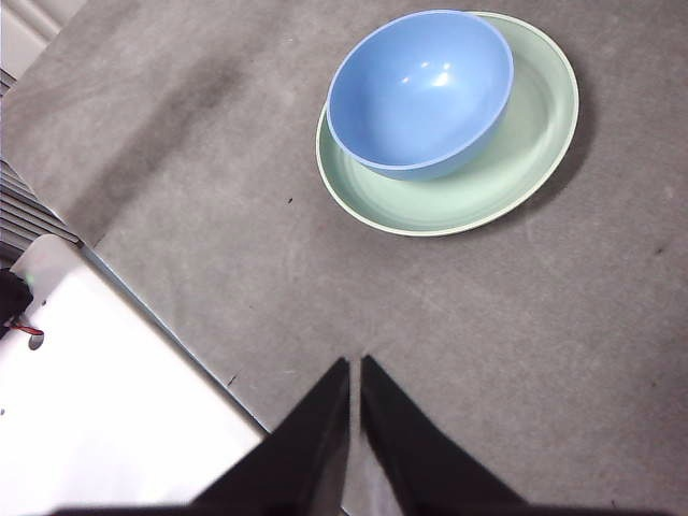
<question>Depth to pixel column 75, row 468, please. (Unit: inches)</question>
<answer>It's roughly 15.7in from the lens.</answer>
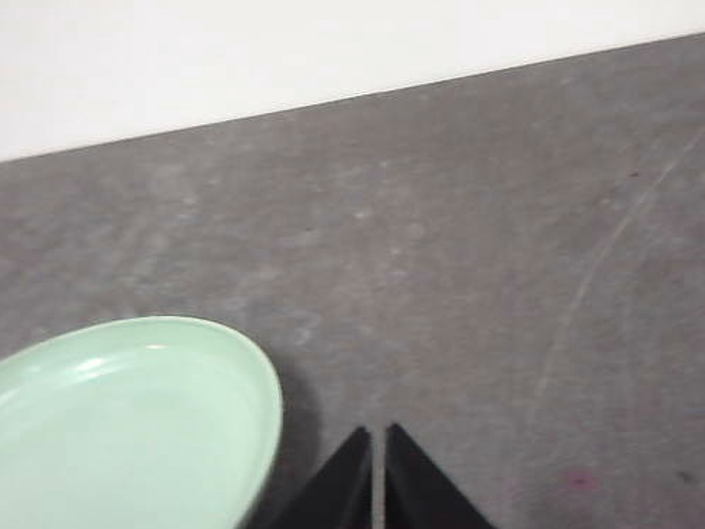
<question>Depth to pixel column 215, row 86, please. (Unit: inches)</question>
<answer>It's roughly 27.8in from the lens.</answer>
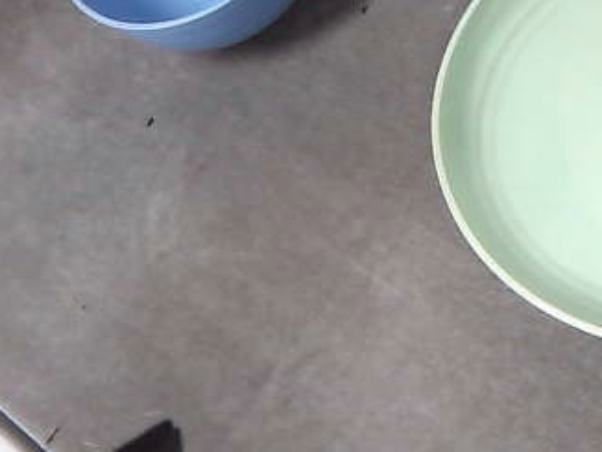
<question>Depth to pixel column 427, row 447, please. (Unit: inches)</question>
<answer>It's roughly 12.6in from the lens.</answer>
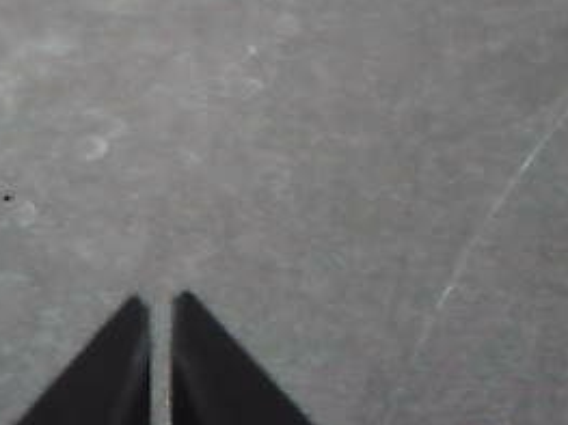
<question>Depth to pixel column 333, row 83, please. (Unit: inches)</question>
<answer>It's roughly 15.4in from the lens.</answer>
